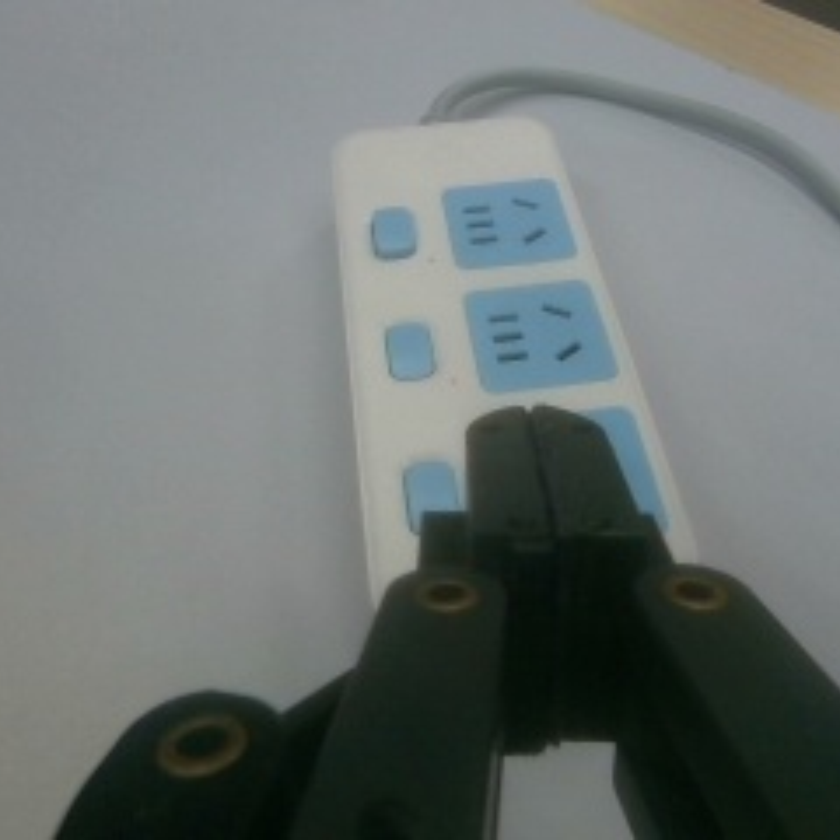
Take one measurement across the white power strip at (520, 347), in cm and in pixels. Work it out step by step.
True size ≈ 7.0 cm
Edges: (351, 368), (621, 335)
Size in pixels = sqrt((621 - 351)^2 + (368 - 335)^2) = 272 px
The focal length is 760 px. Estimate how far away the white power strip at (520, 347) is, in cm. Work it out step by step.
Depth = focal length * true size / size in pixels = 760 * 7.0 / 272 = 19.6 cm
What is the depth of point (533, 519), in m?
0.09
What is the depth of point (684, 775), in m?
0.06
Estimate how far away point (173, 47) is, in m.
0.32
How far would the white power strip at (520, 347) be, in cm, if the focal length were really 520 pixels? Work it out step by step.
Depth = focal length * true size / size in pixels = 520 * 7.0 / 272 = 13.4 cm
